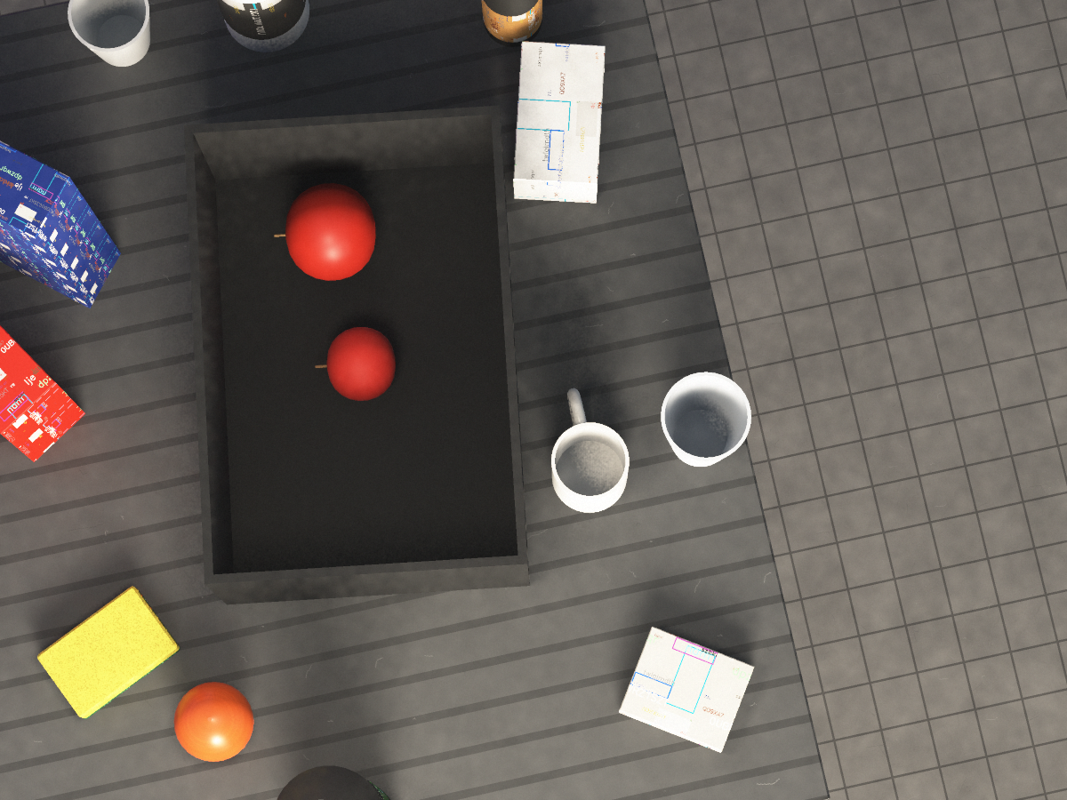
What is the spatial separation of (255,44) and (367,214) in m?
0.20

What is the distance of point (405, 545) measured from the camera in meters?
2.69

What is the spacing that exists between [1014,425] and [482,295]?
3.232 feet

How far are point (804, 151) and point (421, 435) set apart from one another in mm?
999

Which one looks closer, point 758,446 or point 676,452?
point 676,452

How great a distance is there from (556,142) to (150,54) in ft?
1.24

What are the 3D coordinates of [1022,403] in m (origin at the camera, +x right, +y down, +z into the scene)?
(0.547, 0.003, 3.518)

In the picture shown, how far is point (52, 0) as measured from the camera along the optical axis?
3.60 m

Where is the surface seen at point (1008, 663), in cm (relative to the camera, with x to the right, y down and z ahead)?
(52.5, 29.1, 347.1)

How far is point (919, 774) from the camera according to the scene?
135.93 inches

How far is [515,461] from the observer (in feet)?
8.32

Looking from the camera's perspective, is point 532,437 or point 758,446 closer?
point 532,437

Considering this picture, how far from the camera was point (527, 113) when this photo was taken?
8.802 feet

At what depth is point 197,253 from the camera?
256.7cm

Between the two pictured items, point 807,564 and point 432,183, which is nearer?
point 432,183

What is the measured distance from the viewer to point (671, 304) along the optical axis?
272.9 centimetres

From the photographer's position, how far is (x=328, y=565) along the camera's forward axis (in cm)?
269.2
